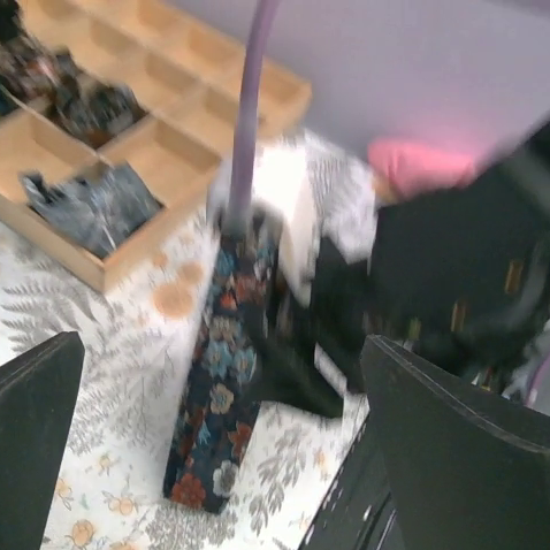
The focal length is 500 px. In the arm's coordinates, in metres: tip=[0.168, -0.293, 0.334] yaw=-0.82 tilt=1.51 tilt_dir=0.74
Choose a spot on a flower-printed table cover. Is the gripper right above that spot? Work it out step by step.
Flower-printed table cover: pixel (10, 299)
Where the gripper would land: (147, 532)
Offset right in the picture ~ -0.159 m
Offset up in the picture ~ 0.207 m
Picture right, in the arm's axes = (cos(yaw), sin(yaw)) = (cos(-0.82), sin(-0.82)) = (0.682, -0.731)
Picture up, in the arm's axes = (-sin(yaw), cos(yaw)) = (0.731, 0.682)
Move = offset right * picture right + offset up * picture up = -0.159 * (0.682, -0.731) + 0.207 * (0.731, 0.682) = (0.043, 0.257) m
Goal = tip + move = (0.168, -0.293) + (0.043, 0.257) = (0.211, -0.036) m
Distance to move = sqrt(0.043**2 + 0.257**2) = 0.261 m
Lined up (within 0.02 m)? 0.261 >= 0.02, so no
